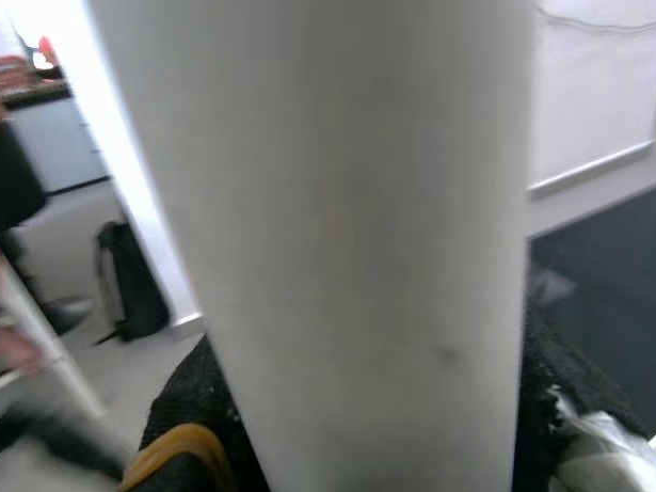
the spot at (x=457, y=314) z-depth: 5.4 cm
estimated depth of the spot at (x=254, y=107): 4.5 cm
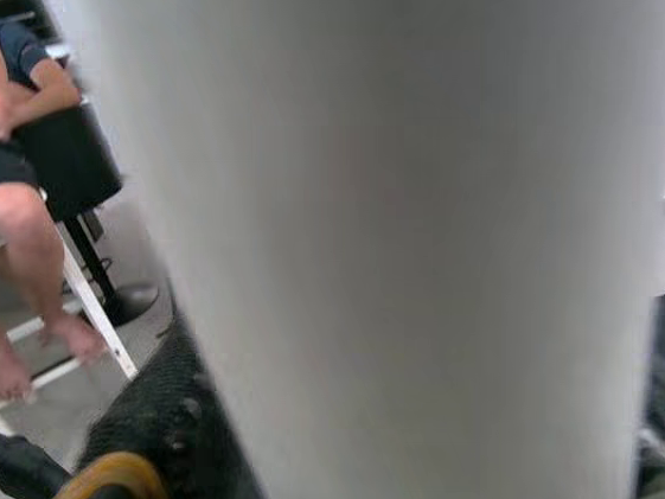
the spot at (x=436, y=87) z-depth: 3.6 cm
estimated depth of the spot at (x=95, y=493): 6.1 cm
